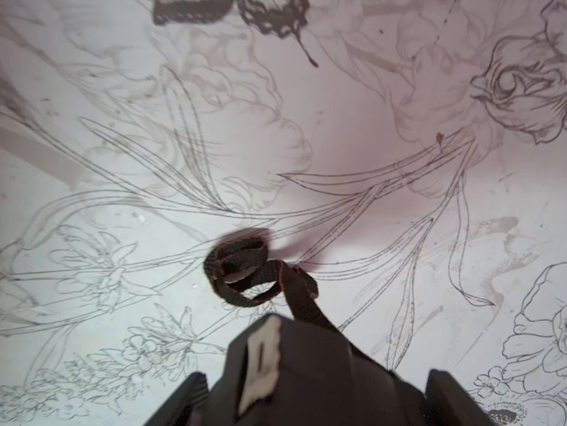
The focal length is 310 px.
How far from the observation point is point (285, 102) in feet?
0.452

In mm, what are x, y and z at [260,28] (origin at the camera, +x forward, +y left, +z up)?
(129, 9, 70)

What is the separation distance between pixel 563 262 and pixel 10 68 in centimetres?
27.8

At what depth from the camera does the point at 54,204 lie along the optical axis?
0.156 meters

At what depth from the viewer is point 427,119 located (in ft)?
0.452

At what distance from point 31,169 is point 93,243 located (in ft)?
0.126

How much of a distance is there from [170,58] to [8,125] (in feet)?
0.243

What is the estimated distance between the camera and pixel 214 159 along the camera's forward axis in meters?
0.147

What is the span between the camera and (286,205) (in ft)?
0.501

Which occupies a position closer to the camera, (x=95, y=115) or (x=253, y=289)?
(x=95, y=115)

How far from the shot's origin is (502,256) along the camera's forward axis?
15.9 cm

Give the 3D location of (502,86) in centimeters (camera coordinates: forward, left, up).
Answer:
(13.2, -10.0, 5.4)

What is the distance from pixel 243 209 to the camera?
0.505 ft

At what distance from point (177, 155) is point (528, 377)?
242mm

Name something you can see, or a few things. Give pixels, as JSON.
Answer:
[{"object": "black tape measure", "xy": [315, 373]}]

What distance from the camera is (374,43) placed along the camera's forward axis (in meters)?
0.129

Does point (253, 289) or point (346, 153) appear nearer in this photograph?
point (346, 153)
